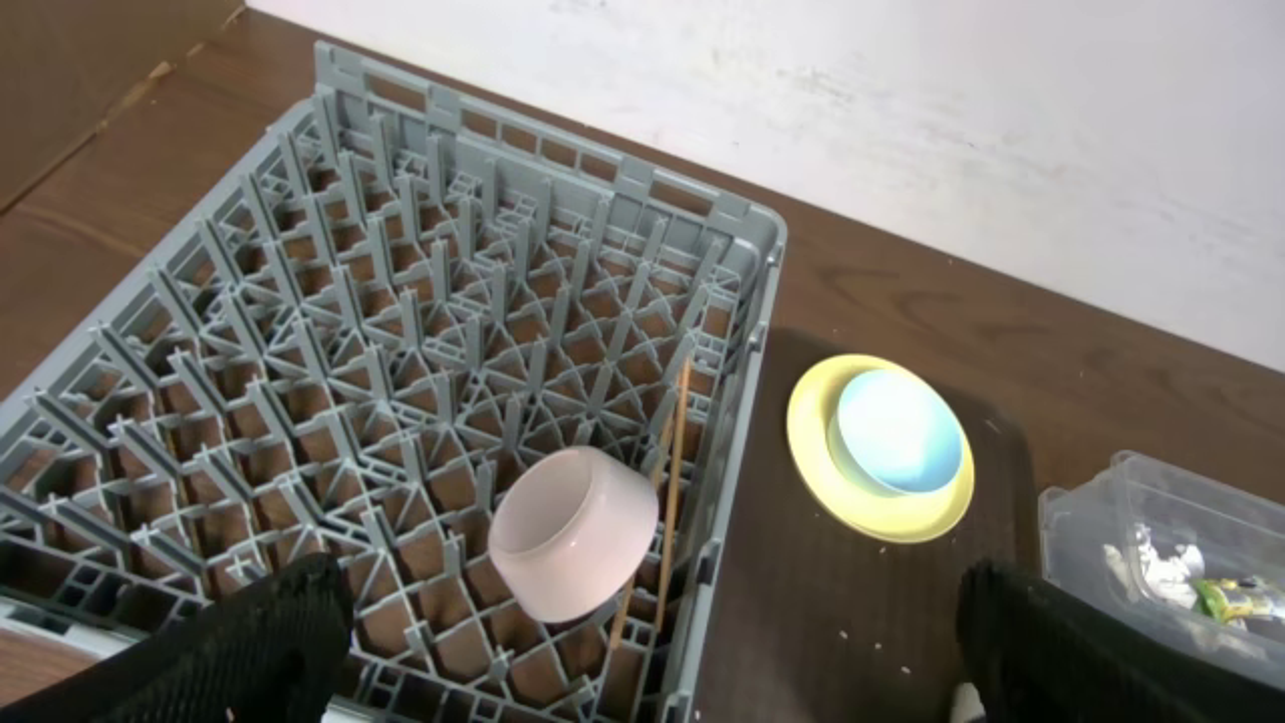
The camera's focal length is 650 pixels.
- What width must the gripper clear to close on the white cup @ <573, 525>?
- 10.4cm
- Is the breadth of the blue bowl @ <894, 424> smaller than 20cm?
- yes
